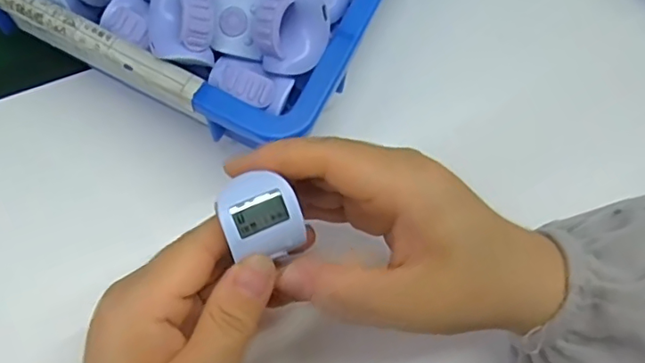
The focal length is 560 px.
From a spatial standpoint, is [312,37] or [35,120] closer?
[312,37]

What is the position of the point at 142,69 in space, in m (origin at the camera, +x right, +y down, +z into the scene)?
(-0.085, -0.053, 0.261)

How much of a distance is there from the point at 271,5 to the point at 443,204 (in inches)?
4.72

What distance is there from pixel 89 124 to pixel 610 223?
273mm

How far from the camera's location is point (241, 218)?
21.1 centimetres

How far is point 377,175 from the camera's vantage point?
0.213 metres

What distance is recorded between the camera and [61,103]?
0.317 m

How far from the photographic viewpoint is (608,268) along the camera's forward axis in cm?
23.5

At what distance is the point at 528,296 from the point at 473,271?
0.028 m

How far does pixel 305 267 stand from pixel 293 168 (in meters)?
0.038

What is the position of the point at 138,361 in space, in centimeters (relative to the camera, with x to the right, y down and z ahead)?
(-6.6, 6.5, 19.2)

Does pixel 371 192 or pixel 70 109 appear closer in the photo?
pixel 371 192

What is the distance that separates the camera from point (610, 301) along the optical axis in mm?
223

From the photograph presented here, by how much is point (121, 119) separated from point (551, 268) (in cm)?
23.7

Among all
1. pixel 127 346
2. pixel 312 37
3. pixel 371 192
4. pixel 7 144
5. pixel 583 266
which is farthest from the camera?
pixel 7 144

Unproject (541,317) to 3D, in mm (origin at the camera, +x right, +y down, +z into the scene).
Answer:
(88, 55, 231)

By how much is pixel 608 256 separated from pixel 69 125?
11.14 inches

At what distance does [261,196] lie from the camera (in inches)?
8.32

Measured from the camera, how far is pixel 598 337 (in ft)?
0.743

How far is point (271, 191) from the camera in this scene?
21.2 cm

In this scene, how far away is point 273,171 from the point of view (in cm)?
21.5

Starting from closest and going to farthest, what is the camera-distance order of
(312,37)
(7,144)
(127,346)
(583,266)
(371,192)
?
(127,346) → (371,192) → (583,266) → (312,37) → (7,144)

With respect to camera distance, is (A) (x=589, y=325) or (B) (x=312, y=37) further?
(B) (x=312, y=37)
